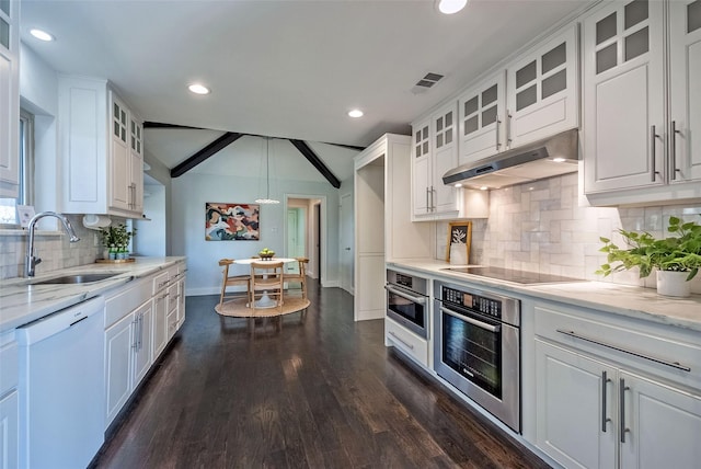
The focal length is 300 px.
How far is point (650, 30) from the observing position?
137 cm

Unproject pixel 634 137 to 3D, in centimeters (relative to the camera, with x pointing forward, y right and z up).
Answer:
(142, 133, 45)

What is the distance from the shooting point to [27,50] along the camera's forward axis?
2.02 meters

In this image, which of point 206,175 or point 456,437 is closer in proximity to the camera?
point 456,437

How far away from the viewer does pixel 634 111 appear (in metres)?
1.42

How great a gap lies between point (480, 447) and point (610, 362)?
856 millimetres

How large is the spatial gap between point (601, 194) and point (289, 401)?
2299 millimetres

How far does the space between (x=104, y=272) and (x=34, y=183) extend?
2.90ft

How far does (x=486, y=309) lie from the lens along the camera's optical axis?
6.16 ft

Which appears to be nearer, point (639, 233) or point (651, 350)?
point (651, 350)

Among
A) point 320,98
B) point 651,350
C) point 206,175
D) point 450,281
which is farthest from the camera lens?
point 206,175

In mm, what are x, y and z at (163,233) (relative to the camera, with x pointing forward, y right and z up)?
(5148, -3159, 9)

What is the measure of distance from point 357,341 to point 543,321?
2.18 meters

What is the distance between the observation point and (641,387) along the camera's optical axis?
3.79ft

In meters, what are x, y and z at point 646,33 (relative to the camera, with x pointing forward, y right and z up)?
(1.39, 1.35, 0.92)

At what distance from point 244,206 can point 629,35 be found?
19.4ft

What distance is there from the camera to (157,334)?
8.67 feet

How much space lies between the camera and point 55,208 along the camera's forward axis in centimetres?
232

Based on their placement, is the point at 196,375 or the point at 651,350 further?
the point at 196,375

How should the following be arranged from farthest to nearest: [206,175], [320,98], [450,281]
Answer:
[206,175] → [320,98] → [450,281]

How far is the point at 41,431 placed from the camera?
114cm

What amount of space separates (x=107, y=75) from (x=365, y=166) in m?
2.75

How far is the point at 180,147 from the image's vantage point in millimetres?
4980
